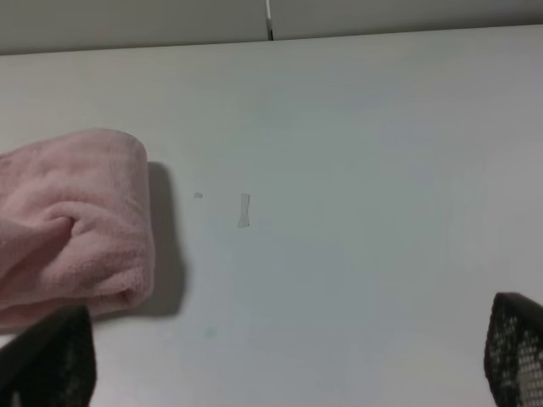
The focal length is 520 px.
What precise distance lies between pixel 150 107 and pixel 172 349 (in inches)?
11.79

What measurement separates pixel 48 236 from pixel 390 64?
40.9 cm

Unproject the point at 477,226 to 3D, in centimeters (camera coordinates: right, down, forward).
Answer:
(17.4, 2.0, 44.6)

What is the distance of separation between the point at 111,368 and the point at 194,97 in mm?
320

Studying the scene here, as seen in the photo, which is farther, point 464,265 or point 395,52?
point 395,52

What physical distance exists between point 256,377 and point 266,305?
0.191 feet

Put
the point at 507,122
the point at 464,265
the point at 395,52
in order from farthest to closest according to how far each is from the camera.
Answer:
the point at 395,52
the point at 507,122
the point at 464,265

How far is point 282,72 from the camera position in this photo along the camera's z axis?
0.61 m

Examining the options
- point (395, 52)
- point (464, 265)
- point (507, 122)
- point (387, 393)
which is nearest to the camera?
point (387, 393)

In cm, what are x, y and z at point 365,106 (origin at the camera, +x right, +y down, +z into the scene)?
(9.9, -10.5, 55.8)

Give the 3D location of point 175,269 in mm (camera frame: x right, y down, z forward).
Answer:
(-85, 56, 447)

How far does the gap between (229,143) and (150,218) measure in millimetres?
131

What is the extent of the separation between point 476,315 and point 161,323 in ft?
0.80

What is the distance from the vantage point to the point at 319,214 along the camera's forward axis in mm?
470

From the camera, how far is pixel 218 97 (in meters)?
0.59

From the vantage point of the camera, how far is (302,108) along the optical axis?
0.57 metres

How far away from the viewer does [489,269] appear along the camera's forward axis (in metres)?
0.42

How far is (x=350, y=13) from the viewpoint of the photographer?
1.995 feet

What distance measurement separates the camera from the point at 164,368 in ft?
1.28

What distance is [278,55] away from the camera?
0.63 meters

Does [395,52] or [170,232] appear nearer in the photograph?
[170,232]

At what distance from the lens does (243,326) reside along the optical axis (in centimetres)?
40.6

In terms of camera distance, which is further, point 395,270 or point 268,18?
point 268,18
